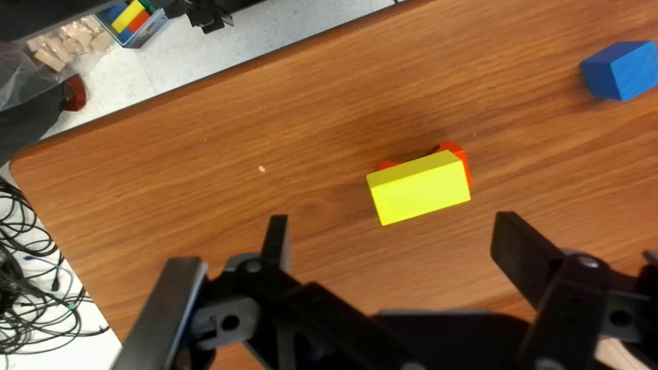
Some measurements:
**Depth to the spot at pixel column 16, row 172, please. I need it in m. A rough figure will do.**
0.29 m

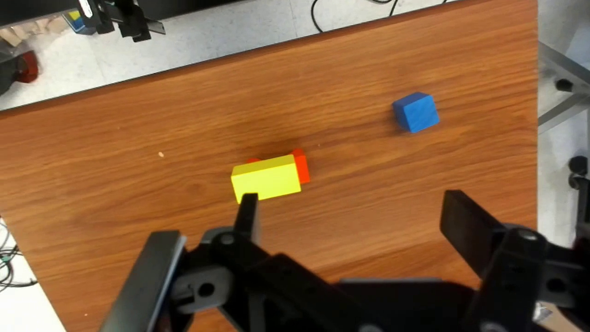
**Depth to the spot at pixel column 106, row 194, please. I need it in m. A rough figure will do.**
0.36 m

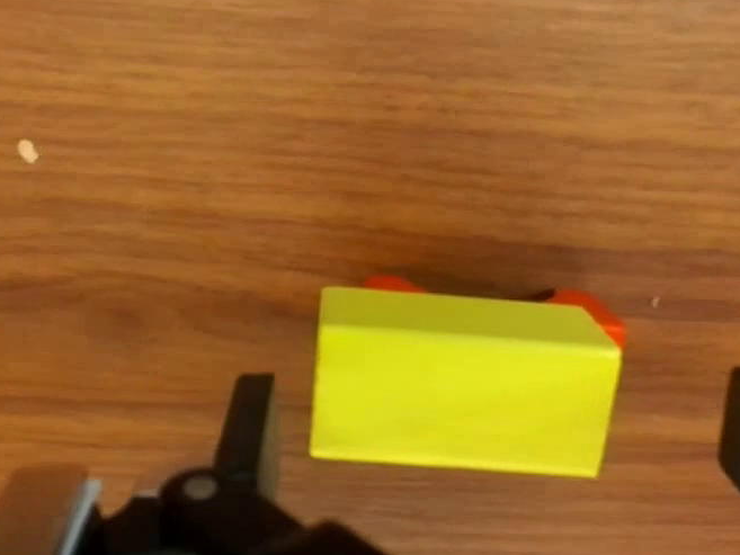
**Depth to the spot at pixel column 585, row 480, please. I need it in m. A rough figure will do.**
0.23 m

